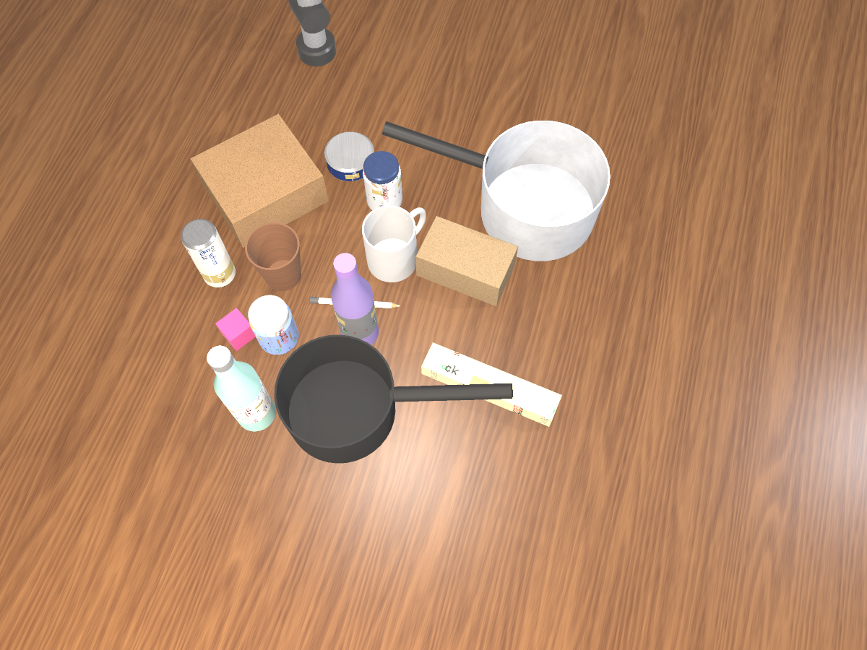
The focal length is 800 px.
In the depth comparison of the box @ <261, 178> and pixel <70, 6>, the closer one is the box @ <261, 178>.
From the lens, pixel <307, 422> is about 1.21 m away.
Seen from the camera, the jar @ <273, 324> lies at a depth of 1.18 m.
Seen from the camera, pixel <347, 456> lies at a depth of 1.16 m.
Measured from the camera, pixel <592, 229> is 1.33 m away.
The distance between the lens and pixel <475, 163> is 1.28 m.
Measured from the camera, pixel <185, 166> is 1.41 m away.
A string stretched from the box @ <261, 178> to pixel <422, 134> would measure 0.27 m.
